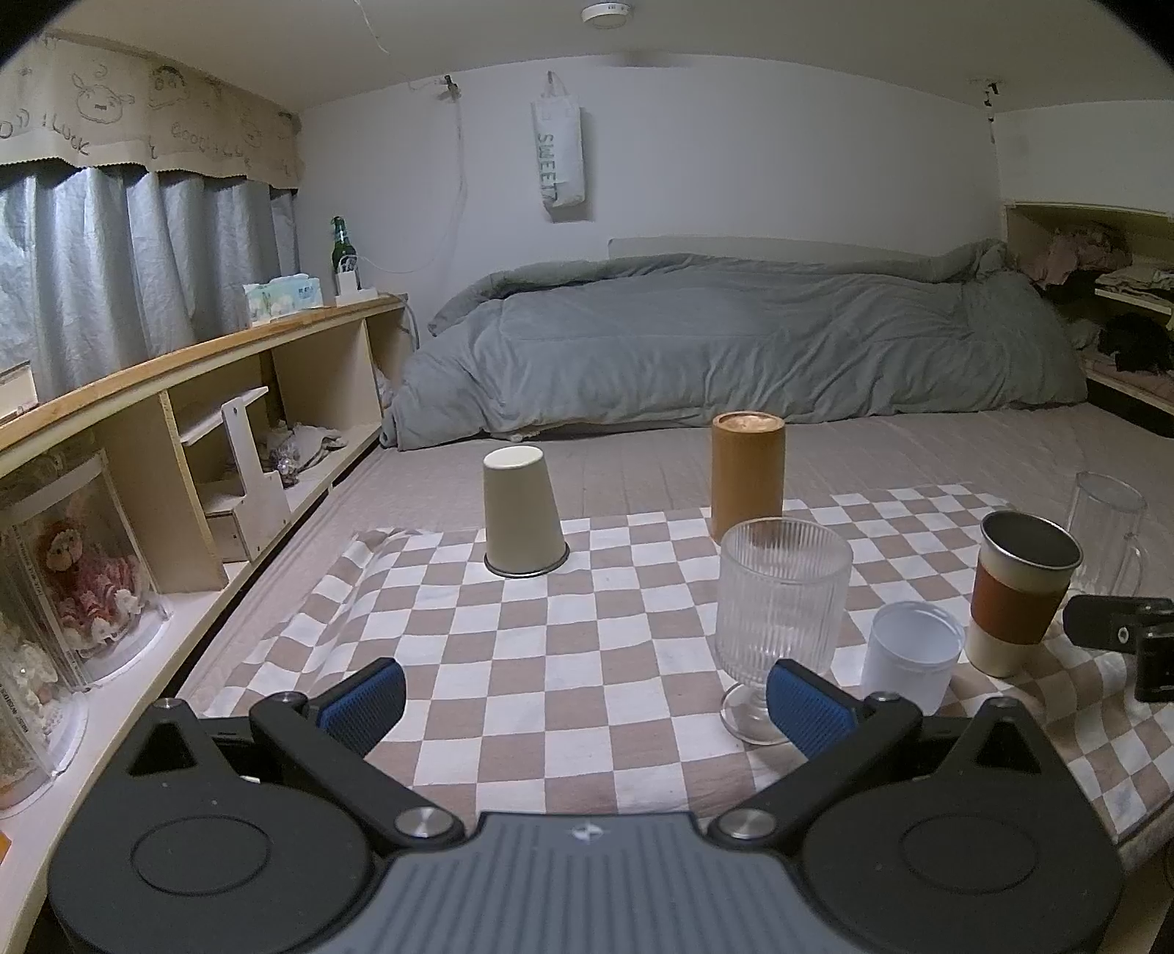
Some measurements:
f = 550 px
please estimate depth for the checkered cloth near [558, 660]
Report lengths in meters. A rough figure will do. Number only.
0.40
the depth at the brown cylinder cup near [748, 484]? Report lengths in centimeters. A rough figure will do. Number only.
48
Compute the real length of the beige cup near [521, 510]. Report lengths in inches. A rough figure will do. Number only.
5
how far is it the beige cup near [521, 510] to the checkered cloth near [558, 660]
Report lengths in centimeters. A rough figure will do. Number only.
15
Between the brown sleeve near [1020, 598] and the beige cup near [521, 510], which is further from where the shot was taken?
beige cup
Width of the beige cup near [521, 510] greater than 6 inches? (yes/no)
no
